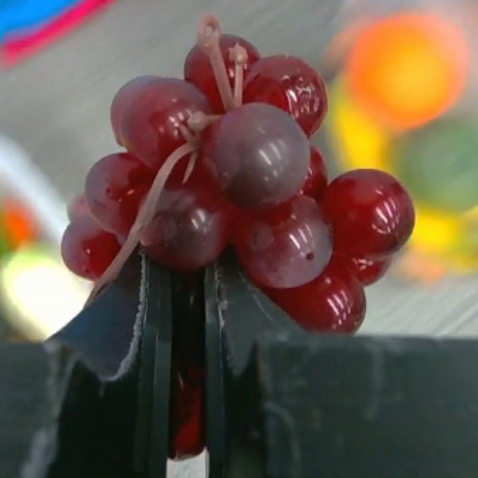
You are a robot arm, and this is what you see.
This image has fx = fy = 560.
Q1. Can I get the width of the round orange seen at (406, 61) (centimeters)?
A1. around 7.7 centimeters

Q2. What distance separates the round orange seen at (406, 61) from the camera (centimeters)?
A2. around 36.4 centimeters

